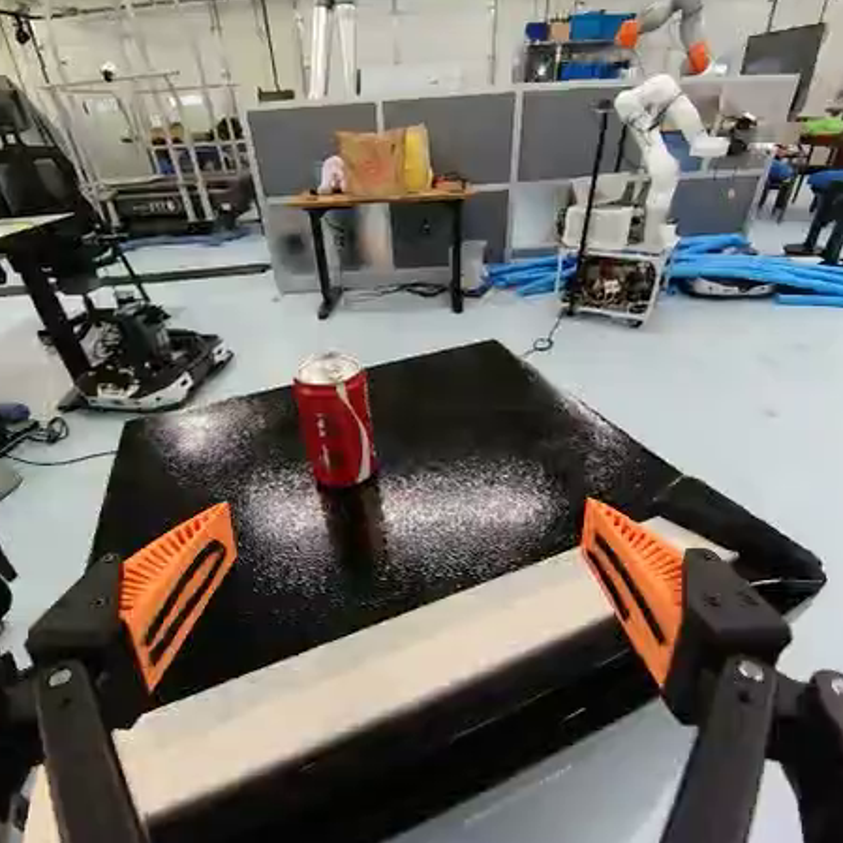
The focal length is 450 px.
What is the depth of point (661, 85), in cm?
203.2
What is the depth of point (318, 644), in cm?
26.7
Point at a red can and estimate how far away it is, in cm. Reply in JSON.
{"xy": [333, 380], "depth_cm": 33.4}
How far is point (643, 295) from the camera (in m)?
2.552
